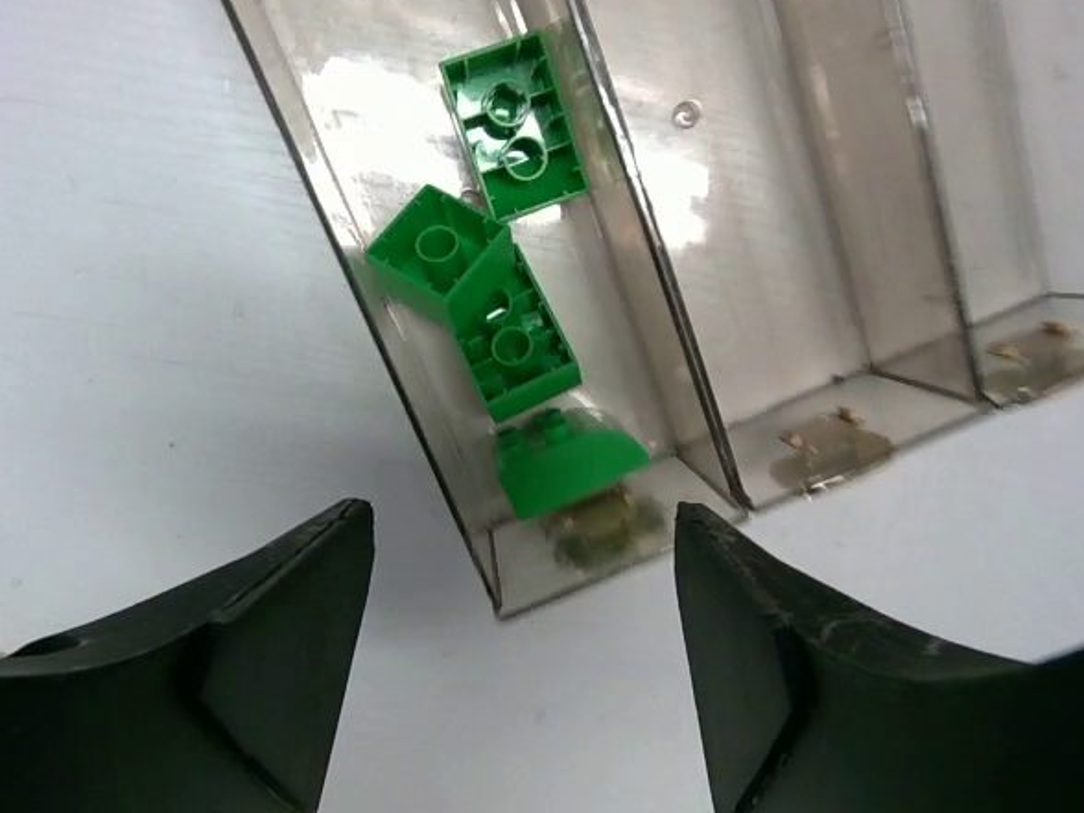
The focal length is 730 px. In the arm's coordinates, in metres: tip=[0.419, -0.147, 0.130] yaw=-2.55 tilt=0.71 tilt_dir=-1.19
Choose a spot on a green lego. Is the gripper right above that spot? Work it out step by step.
Green lego: pixel (566, 456)
Where the gripper would land: (477, 423)
Offset right in the image ~ 0.025 m
Offset up in the image ~ -0.005 m
Image right, in the arm's axes = (cos(yaw), sin(yaw)) = (cos(-2.55), sin(-2.55)) = (-0.830, -0.558)
Image up, in the arm's axes = (-sin(yaw), cos(yaw)) = (0.558, -0.830)
Move = offset right * image right + offset up * image up = 0.025 * (-0.830, -0.558) + (-0.005) * (0.558, -0.830) = (-0.024, -0.010) m
New position = tip + move = (0.419, -0.147) + (-0.024, -0.010) = (0.395, -0.157) m
Length of the move = sqrt((-0.024)**2 + (-0.010)**2) = 0.026 m
Lined up (within 0.02 m)? 0.026 >= 0.02, so no
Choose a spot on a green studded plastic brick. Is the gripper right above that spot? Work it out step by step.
Green studded plastic brick: pixel (500, 87)
Where the gripper would land: (477, 423)
Offset right in the image ~ 0.007 m
Offset up in the image ~ 0.105 m
Image right, in the arm's axes = (cos(yaw), sin(yaw)) = (cos(-2.55), sin(-2.55)) = (-0.830, -0.558)
Image up, in the arm's axes = (-sin(yaw), cos(yaw)) = (0.558, -0.830)
Move = offset right * image right + offset up * image up = 0.007 * (-0.830, -0.558) + 0.105 * (0.558, -0.830) = (0.053, -0.091) m
New position = tip + move = (0.419, -0.147) + (0.053, -0.091) = (0.472, -0.238) m
Length of the move = sqrt(0.053**2 + (-0.091)**2) = 0.105 m
Lined up (within 0.02 m)? 0.105 >= 0.02, so no
